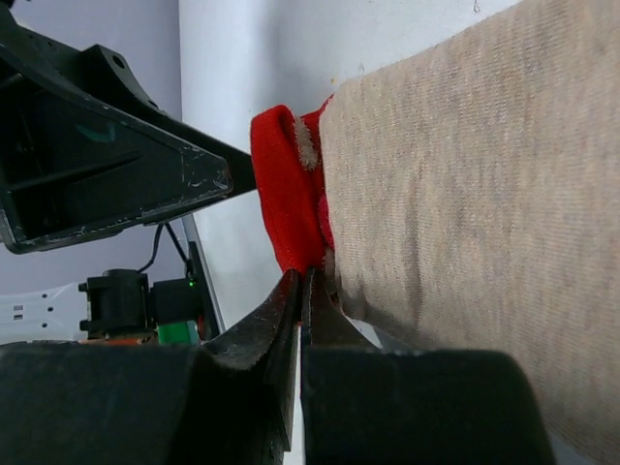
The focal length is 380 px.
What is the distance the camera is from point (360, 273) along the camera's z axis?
121 mm

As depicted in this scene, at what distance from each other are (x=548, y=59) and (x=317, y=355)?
6.9 centimetres

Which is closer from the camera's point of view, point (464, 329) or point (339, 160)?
point (464, 329)

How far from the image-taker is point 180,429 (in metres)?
0.031

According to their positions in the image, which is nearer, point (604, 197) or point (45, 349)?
point (45, 349)

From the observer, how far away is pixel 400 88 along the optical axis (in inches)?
3.89

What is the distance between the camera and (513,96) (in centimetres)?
7.4

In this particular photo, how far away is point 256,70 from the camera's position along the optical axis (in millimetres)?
237

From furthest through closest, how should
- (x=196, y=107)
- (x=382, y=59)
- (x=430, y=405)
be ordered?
(x=196, y=107) → (x=382, y=59) → (x=430, y=405)

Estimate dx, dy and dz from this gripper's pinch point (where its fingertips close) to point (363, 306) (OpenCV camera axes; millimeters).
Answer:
(20, 6, -25)

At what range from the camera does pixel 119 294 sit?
0.478m

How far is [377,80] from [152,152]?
0.091 m

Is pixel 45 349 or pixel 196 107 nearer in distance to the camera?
pixel 45 349

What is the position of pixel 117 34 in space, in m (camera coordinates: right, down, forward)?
(-0.307, -0.301, 0.578)

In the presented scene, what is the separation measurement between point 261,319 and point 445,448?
6.8cm

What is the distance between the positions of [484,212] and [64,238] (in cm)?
15.2

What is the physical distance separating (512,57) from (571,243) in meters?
0.037

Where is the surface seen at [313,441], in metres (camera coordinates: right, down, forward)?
(0.000, 0.016, 0.029)

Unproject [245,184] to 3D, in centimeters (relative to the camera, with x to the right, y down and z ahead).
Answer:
(-3.6, -2.3, 19.0)

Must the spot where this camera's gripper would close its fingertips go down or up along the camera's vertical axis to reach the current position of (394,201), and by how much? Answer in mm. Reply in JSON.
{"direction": "up", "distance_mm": 27}

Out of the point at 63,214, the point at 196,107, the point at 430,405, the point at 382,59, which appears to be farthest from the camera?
the point at 196,107

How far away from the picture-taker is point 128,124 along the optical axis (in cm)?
14.5

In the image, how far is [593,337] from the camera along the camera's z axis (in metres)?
0.067

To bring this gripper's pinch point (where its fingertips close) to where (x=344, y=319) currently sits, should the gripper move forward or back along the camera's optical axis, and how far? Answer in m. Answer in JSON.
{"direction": "back", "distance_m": 0.056}

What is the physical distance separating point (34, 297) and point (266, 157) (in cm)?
43.9

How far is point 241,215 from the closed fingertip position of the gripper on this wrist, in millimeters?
172

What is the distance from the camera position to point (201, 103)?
435 millimetres
